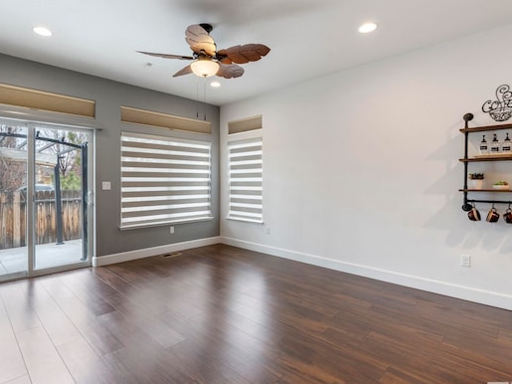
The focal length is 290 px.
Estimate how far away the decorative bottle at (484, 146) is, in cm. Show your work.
Edges: (483, 134), (483, 154)
Physical span: about 21.9 cm
Span in the image = 154 - 134 = 20 px
Depth = focal length * physical span / span in the image = 290 * 21.9 / 20 = 317.6 cm
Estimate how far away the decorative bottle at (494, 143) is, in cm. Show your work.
Edges: (494, 133), (495, 154)
Physical span: about 22.5 cm
Span in the image = sqrt((495 - 494)^2 + (154 - 133)^2) = 21 px
Depth = focal length * physical span / span in the image = 290 * 22.5 / 21 = 310.7 cm
